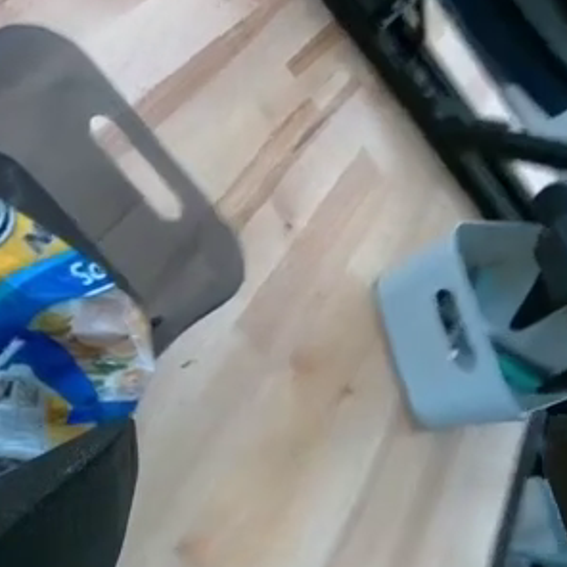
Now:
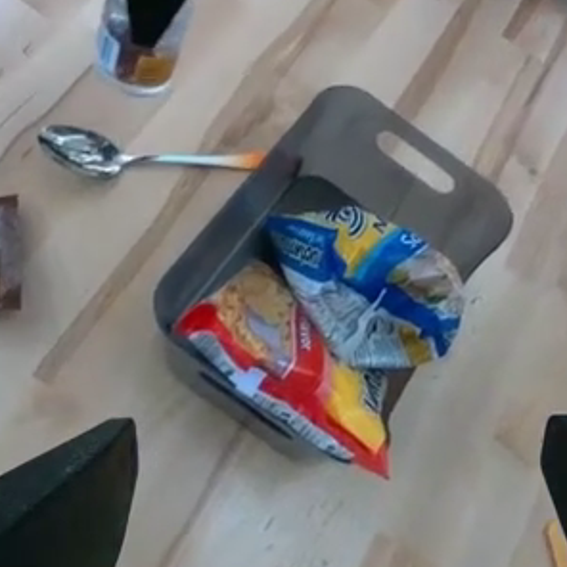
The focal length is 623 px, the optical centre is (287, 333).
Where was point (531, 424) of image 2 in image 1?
[227, 532]
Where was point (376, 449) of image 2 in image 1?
out of view
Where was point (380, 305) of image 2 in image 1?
[15, 362]
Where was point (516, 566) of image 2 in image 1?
out of view
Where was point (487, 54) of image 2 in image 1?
[264, 79]
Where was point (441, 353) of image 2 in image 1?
hidden
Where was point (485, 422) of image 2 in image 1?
[169, 526]
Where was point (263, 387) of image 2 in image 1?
out of view
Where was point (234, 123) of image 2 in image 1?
out of view
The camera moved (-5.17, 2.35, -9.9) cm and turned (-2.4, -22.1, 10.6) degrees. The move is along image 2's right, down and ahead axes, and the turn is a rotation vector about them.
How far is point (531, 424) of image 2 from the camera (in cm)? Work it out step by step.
Same point in image 1: (227, 532)
Lens distortion: small
Without the rotation = (227, 532) rotated by (2.4, 22.1, -10.6) degrees = (508, 497)
Shift in y = 497 − 424 = 73 px
Pixels from centre = 497 − 333 = 164 px
Depth = (focal length × move down − pixels from centre × move ahead) / shift = (623 × 2.35 − 164 × (-9.9)) / 73 = (1464.05 − (-1623.6)) / 73 = 3087.65 / 73 = 42.3 cm
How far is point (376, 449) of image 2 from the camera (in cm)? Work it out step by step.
Same point in image 1: out of view, so can't triangulate
Estimated depth ≈ 27.2 cm
